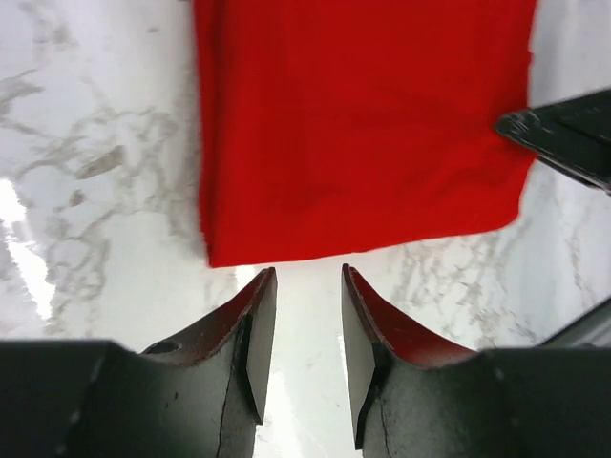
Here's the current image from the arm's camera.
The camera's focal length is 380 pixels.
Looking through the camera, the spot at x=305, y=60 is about 21.0 centimetres away.
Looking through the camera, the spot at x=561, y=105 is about 24.6 centimetres away.
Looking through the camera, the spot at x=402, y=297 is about 31.0 centimetres away.
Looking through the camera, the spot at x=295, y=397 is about 27.9 centimetres away.
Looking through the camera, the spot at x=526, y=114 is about 25.6 centimetres away.
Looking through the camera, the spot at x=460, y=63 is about 26.1 centimetres away.
